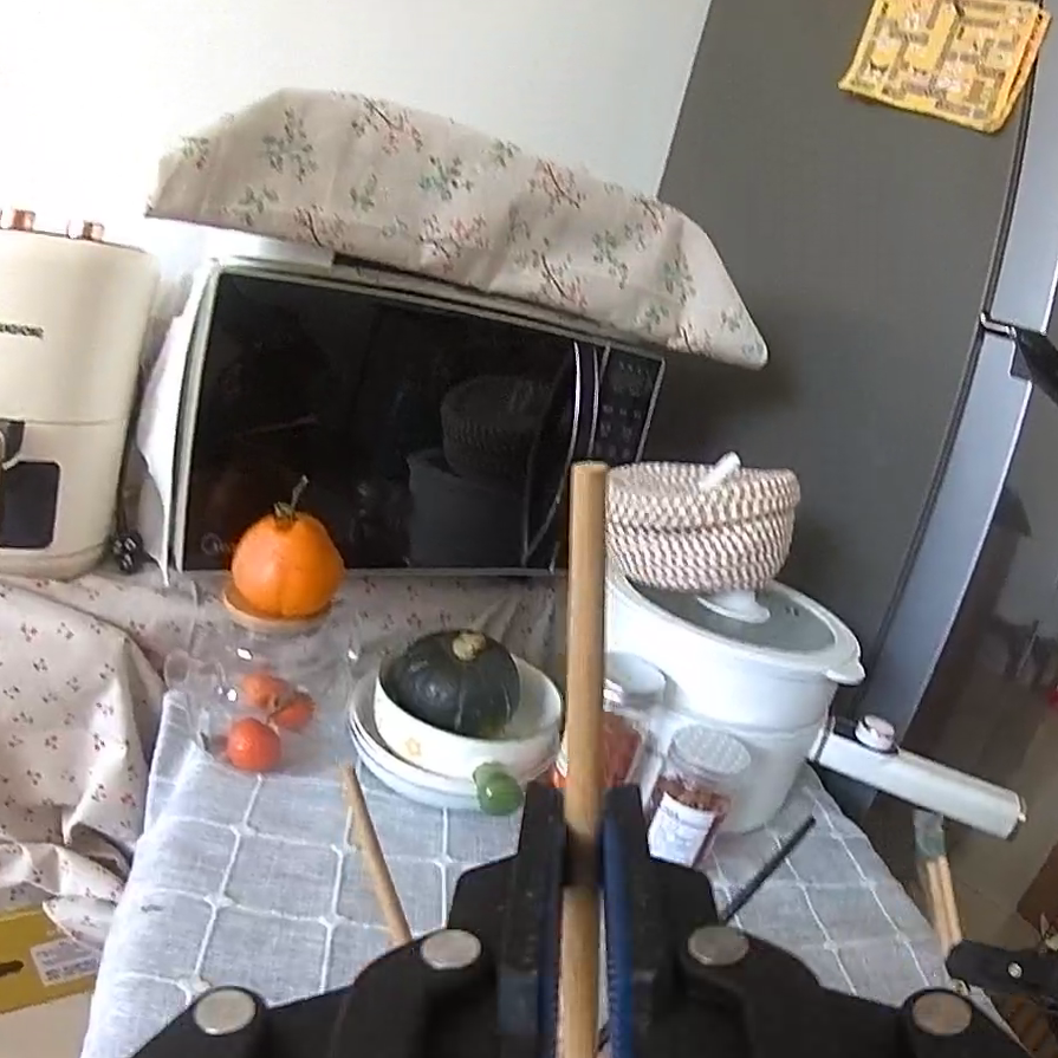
**To grasp the squash at x=458, y=682, what opening width is needed (inches)? A rough figure will do.**
It's about 4 in across.

**The wooden chopstick at x=583, y=799 is how far from the camera (inches)? A rough figure will do.**
It's roughly 5 in from the lens.

**Any idea how far the wooden chopstick at x=583, y=799 is from the cloth at x=352, y=175 (inches)? A rough figure will do.**
About 20 in apart.

**Estimate how far the microwave at x=432, y=415 lies from the squash at x=458, y=682 in the physical scene. (in inches) A rough figure will do.**
Around 9 in.

**Depth to the microwave, please. (in inches) A rough figure will do.**
Depth: 24 in.

